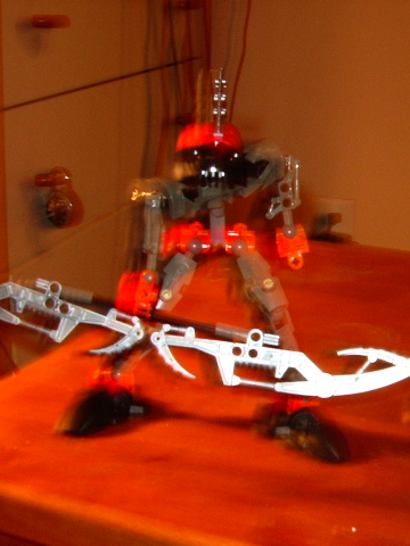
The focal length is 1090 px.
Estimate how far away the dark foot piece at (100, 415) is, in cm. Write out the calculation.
Opposite edges: (56, 431), (139, 400)
Real span ≈ 5.0 cm
Span in pixels = √((139 - 56)² + (431 - 400)²) = 89 px
Depth = focal length · real span / span in pixels = 1090 · 5.0 / 89 = 61.2 cm
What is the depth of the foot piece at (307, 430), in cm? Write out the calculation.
Opposite edges: (256, 416), (349, 454)
Real span ≈ 5.4 cm
Span in pixels = √((349 - 256)² + (454 - 416)²) = 100 px
Depth = focal length · real span / span in pixels = 1090 · 5.4 / 100 = 58.9 cm
